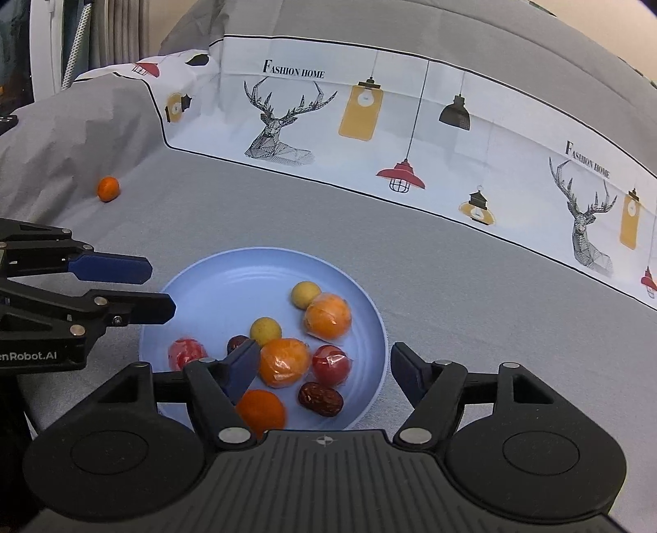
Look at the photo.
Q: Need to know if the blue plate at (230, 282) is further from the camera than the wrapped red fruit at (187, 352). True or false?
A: True.
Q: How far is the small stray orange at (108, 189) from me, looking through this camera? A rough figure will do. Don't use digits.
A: Thirty-six centimetres.
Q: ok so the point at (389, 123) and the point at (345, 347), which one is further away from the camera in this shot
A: The point at (389, 123).
